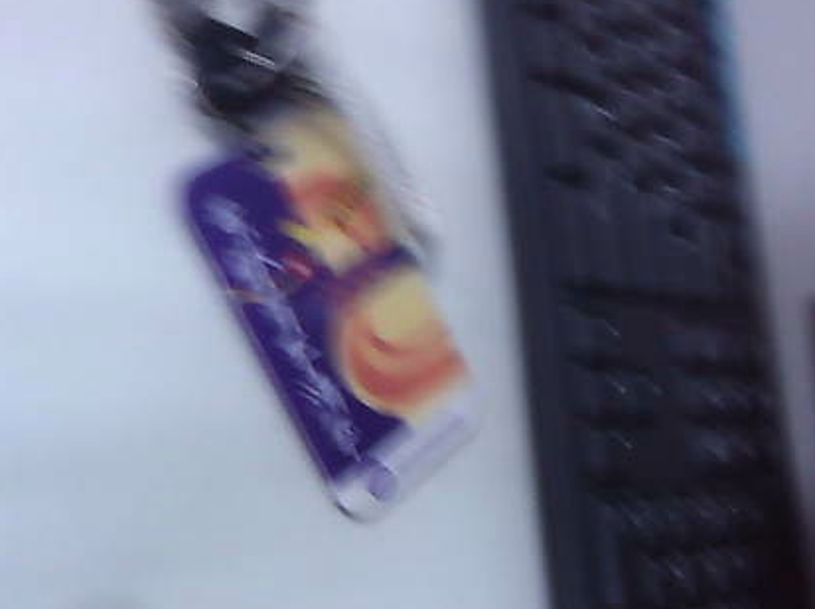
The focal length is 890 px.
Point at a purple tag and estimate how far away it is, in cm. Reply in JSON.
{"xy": [322, 345], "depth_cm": 26.4}
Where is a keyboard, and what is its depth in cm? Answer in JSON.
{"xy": [650, 338], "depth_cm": 31.5}
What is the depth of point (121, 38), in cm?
24.5
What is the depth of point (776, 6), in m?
0.37
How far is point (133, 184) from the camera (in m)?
0.24
